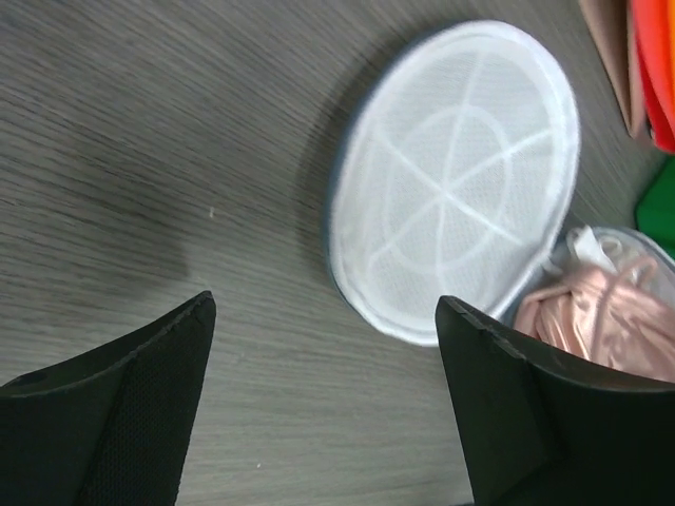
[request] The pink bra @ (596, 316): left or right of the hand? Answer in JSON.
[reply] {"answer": "right"}
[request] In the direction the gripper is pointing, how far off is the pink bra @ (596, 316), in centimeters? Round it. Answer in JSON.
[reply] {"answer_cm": 5}
